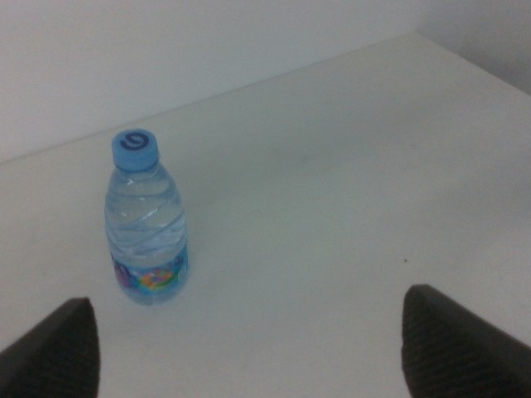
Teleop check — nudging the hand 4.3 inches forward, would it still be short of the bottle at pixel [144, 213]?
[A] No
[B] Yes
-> [B] Yes
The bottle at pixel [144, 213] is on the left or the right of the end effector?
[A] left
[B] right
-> [A] left
